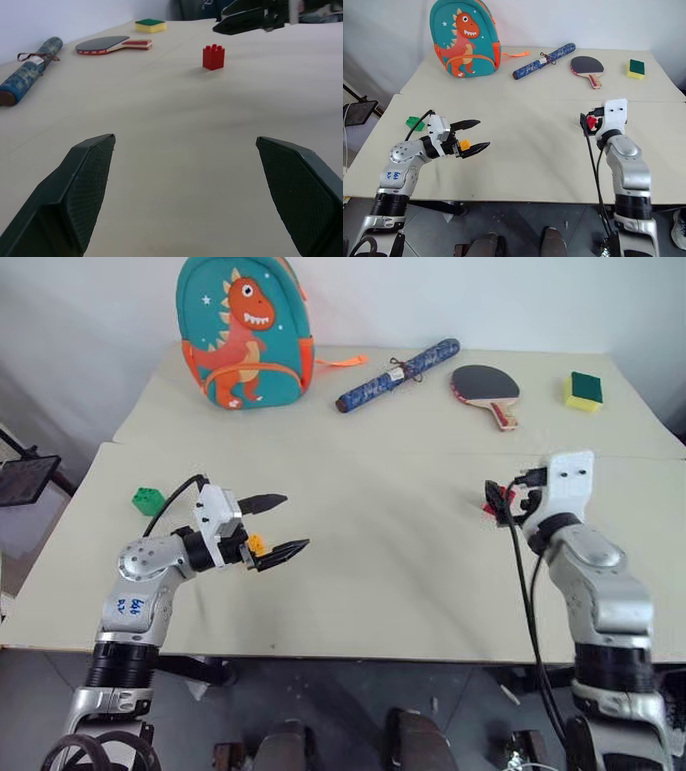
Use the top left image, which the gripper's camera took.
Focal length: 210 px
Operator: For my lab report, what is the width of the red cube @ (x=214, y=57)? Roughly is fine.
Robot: About 4 centimetres
